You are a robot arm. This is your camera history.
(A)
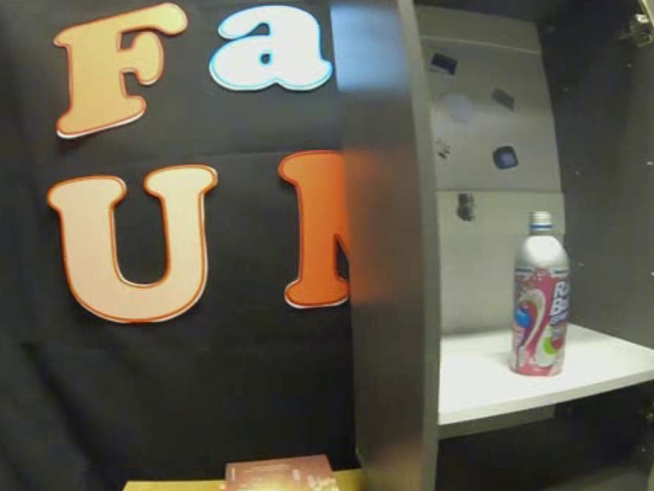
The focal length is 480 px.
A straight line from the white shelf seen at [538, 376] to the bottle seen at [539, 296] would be 33 millimeters long.
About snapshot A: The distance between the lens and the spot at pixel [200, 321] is 267 millimeters.
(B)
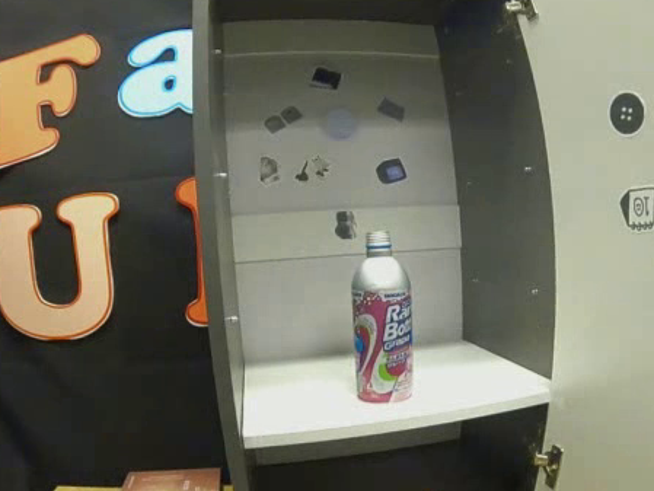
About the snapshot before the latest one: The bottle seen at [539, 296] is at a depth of 143 millimeters.
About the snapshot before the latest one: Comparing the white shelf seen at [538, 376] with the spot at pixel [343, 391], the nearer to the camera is the white shelf seen at [538, 376].
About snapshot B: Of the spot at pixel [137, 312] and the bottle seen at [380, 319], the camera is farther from the spot at pixel [137, 312].
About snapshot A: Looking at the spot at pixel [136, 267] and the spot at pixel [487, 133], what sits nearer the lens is the spot at pixel [487, 133].
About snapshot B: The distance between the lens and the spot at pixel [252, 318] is 219 millimeters.
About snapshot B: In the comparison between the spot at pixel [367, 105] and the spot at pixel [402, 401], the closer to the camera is the spot at pixel [402, 401].
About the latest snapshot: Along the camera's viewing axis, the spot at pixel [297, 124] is 228 millimeters out.
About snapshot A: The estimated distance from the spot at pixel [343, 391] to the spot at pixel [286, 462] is 83 millimeters.
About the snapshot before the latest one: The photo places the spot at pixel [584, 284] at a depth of 209 millimeters.
